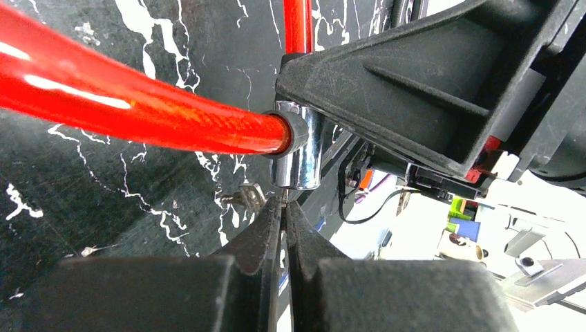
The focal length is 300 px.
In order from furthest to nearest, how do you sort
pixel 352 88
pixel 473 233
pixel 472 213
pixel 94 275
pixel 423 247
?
1. pixel 472 213
2. pixel 473 233
3. pixel 423 247
4. pixel 352 88
5. pixel 94 275

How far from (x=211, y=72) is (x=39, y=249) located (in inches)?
4.18

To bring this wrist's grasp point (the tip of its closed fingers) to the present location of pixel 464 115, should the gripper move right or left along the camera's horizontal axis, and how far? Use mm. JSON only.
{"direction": "right", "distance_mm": 70}

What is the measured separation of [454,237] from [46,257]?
3.154 meters

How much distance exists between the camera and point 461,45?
0.380ft

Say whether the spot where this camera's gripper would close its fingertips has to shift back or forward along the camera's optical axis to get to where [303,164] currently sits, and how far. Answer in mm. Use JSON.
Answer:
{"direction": "back", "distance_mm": 19}

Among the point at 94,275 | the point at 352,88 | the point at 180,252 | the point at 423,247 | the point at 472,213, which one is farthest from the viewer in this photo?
the point at 472,213

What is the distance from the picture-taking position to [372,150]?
42.3 centimetres

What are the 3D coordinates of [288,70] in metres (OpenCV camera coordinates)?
(0.000, -0.041, 0.123)

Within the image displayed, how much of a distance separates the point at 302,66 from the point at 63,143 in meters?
0.094

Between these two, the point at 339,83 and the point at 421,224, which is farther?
the point at 421,224

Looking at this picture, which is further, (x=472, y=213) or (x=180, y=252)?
(x=472, y=213)

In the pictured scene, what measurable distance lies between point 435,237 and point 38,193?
9.635ft

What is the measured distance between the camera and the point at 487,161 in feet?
0.368

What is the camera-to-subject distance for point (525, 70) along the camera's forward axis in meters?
0.102

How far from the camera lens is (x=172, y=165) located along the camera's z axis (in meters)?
0.152

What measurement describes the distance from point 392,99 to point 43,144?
0.425 ft

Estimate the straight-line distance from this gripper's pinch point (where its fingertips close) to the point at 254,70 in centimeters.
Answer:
8.7

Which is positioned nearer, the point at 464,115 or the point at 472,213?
the point at 464,115

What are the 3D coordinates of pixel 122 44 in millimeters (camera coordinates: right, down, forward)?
(-64, -48, 114)

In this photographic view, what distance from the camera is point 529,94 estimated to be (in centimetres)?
11.3

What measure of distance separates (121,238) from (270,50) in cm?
13.7

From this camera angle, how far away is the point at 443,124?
0.118 metres

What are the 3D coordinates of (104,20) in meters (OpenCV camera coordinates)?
(-0.066, -0.053, 0.106)

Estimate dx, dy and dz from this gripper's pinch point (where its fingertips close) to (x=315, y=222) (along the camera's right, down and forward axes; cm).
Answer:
(3.6, 4.6, 21.0)

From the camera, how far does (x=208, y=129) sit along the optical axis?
6.7cm

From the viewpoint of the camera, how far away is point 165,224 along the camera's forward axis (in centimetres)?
15.9
